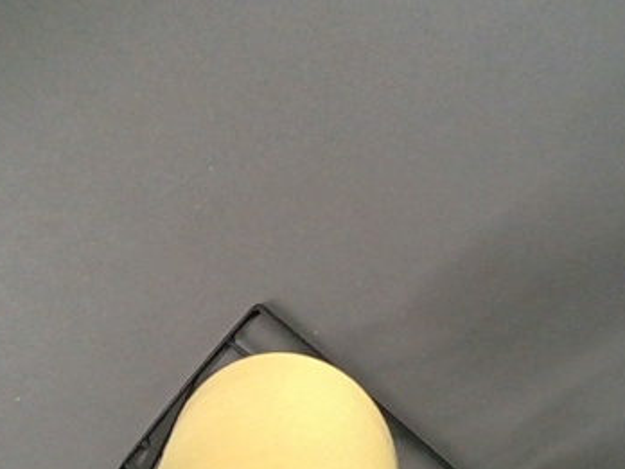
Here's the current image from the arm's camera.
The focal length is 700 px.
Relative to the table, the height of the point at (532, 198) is 0.0 cm.
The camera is 38.8 cm above the table.
